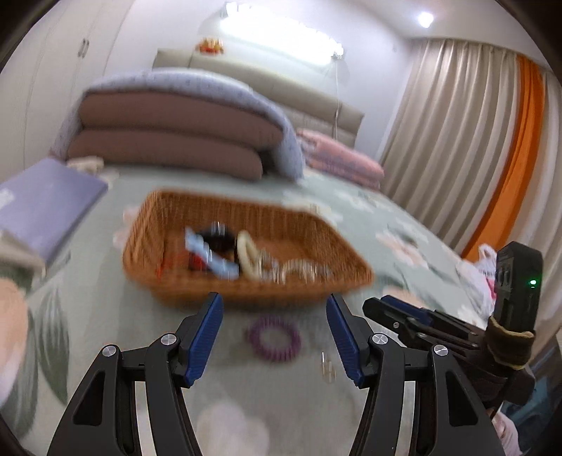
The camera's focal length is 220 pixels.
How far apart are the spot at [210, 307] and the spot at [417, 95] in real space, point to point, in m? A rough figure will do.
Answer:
2.53 m.
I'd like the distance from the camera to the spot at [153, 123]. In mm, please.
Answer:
447 mm.
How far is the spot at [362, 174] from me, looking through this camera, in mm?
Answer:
1360 mm.
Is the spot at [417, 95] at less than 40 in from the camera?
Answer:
No.
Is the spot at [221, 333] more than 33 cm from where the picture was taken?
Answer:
No.
